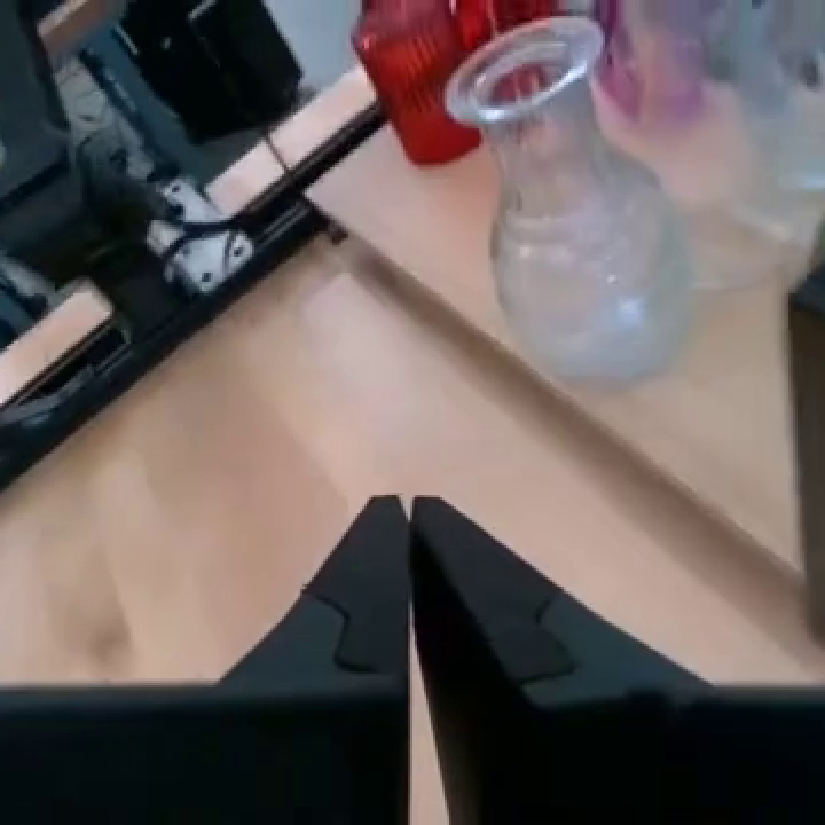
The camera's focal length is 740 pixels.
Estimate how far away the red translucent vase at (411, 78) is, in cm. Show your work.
True size ~ 5.4 cm
Edges: (379, 94), (466, 53)
Size in pixels = sqrt((466 - 379)**2 + (94 - 53)**2) = 96 px
Distance from the camera = focal length * true size / size in pixels = 740 * 5.4 / 96 = 41.6 cm
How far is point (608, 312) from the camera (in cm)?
27.1
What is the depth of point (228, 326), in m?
0.553
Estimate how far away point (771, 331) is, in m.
0.283
